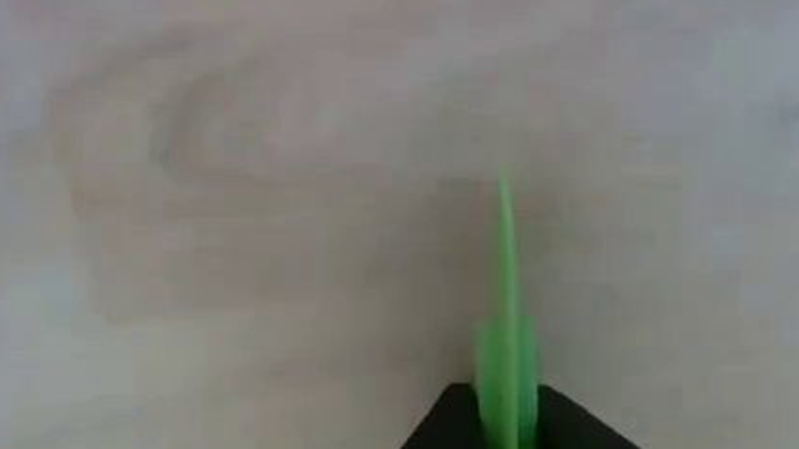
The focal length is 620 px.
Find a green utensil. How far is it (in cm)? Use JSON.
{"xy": [507, 390], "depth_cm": 9.8}
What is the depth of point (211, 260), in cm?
10.6
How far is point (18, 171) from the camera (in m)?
0.104
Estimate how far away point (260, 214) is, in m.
0.105
